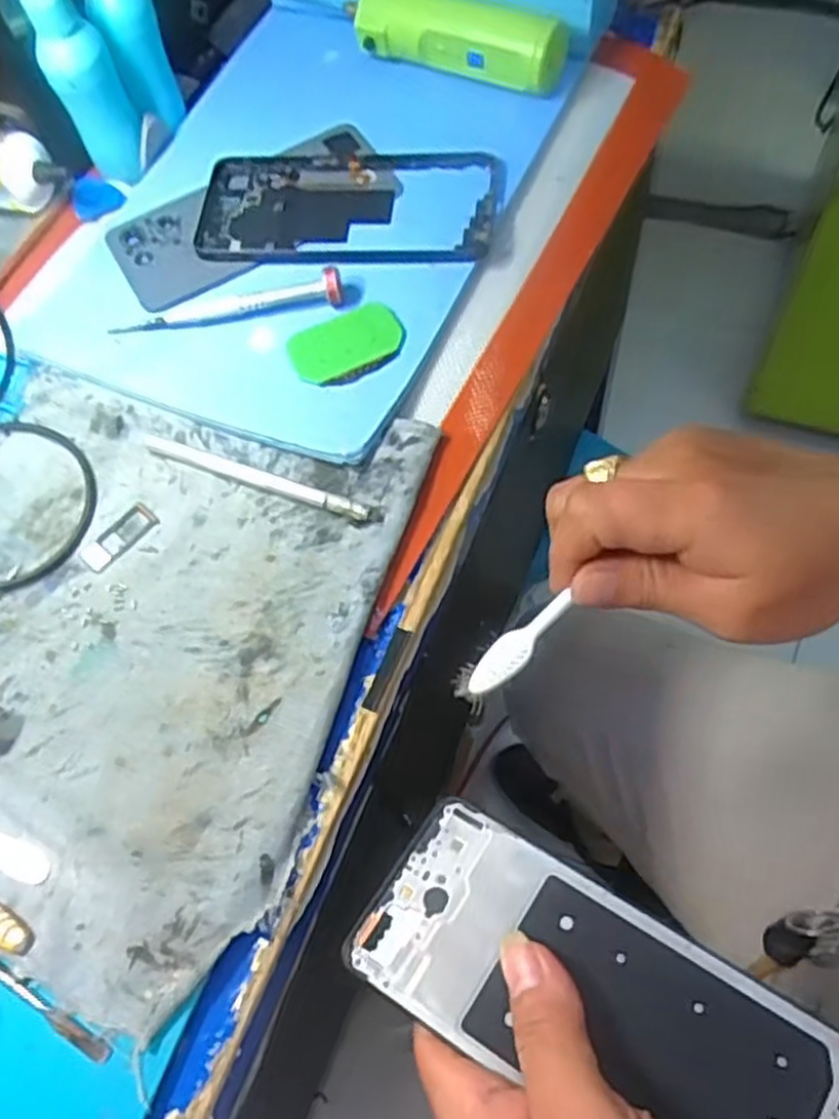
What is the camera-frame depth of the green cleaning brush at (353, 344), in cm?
39.4
